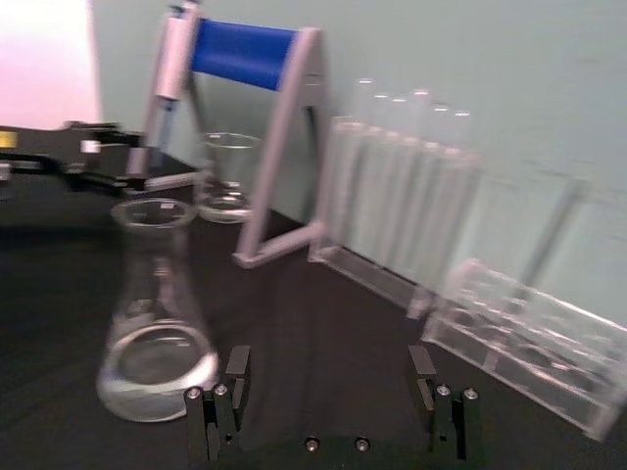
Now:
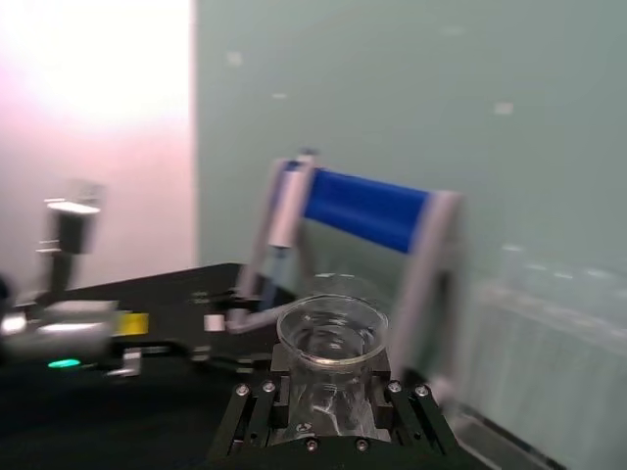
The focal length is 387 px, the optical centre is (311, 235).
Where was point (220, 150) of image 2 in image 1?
[117, 19]
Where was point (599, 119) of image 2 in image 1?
out of view
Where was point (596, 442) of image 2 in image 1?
[424, 250]
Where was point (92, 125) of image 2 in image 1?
out of view
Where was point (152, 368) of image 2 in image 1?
[42, 214]
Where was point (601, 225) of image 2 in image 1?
[436, 62]
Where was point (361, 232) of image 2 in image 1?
[240, 76]
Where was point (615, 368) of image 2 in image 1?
[439, 186]
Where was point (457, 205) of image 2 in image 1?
[318, 39]
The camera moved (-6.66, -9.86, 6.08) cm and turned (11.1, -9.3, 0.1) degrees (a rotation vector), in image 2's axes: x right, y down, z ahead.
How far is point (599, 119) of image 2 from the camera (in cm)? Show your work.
Match in image 1: out of view, so can't triangulate
Depth ≈ 34.7 cm
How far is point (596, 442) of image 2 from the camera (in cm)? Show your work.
Match in image 1: (424, 250)
Lens distortion: small
With the camera's turn undone = (424, 250) rotated by (-11.1, 9.3, -0.1) degrees = (501, 330)
Disparity in y = 330 - 442 = -112 px
Pixels from centre = 330 - 235 = 95 px
Depth = (focal length · move down - pixels from centre · move ahead) / disparity = (387 · (-9.86) - 95 · 6.08) / (-112) = (-3815.82 - 577.6) / (-112) = -4393.42 / (-112) = 39.2 cm
